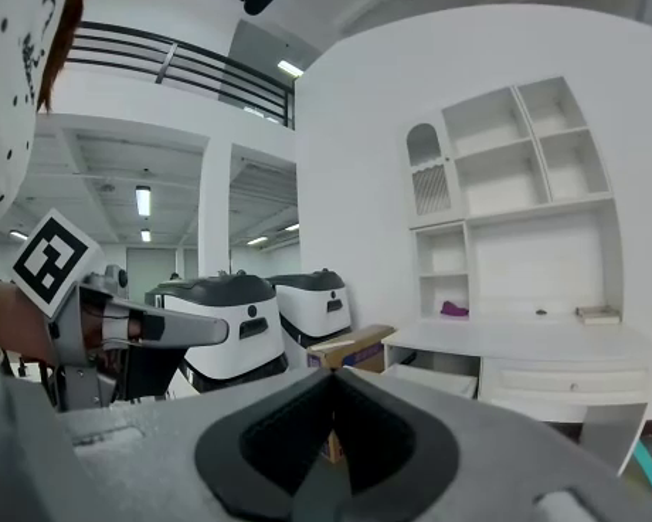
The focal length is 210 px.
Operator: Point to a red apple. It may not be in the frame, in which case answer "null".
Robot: null
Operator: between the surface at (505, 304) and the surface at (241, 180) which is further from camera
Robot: the surface at (241, 180)
